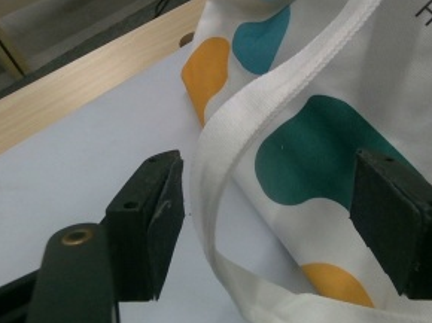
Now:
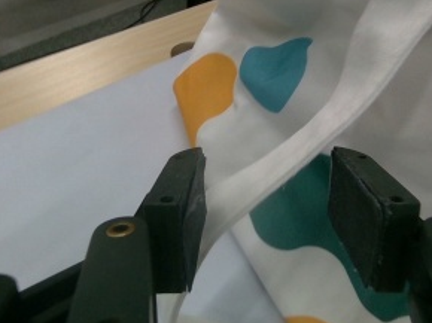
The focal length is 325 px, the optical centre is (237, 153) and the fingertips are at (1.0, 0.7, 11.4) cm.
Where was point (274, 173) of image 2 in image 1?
[265, 130]
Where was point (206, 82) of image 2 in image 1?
[206, 64]
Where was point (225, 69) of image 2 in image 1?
[221, 49]
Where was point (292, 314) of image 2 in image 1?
[307, 262]
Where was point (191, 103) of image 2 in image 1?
[196, 86]
